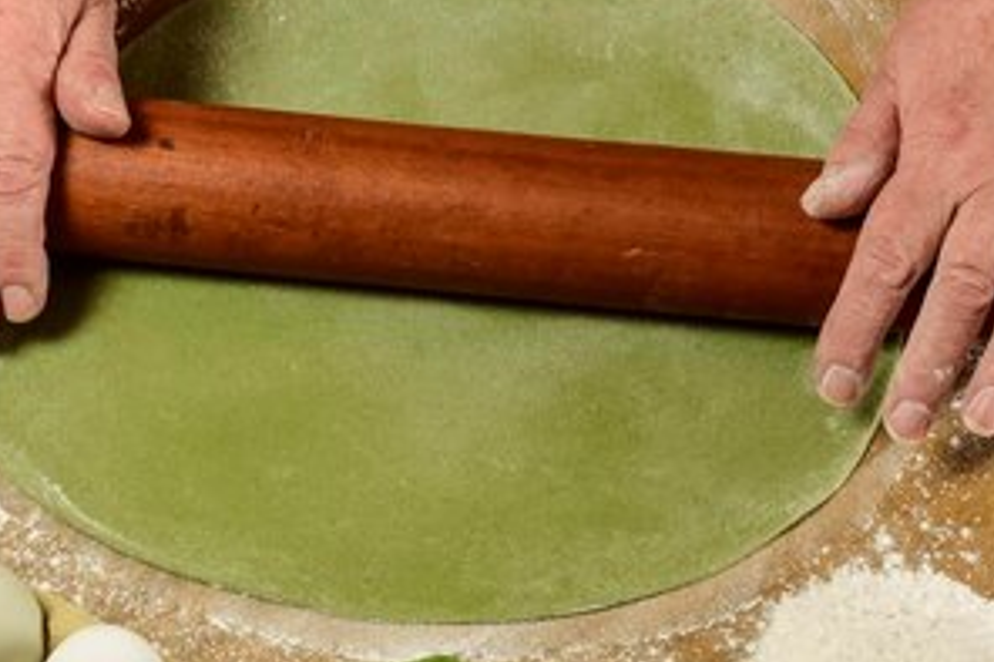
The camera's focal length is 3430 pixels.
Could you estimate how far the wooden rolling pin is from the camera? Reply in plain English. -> From the lens, the wooden rolling pin is about 1.20 meters away.
